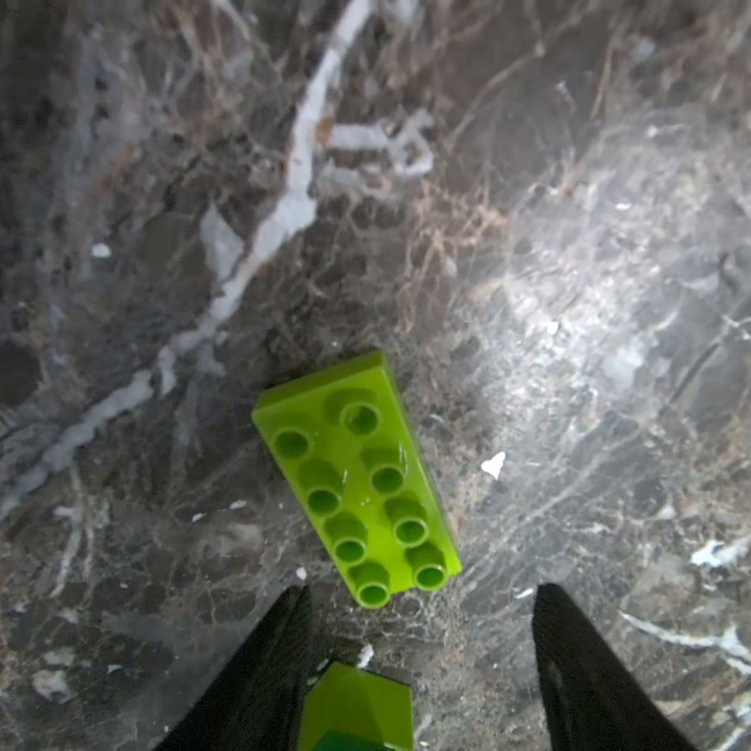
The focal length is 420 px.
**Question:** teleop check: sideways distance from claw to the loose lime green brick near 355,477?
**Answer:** Left: 15 mm

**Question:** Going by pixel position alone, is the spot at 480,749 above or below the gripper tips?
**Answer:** Below

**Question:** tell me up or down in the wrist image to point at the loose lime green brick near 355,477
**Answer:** Up

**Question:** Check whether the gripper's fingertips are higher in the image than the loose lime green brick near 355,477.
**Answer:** No

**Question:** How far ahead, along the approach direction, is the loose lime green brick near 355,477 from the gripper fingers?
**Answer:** 17 mm

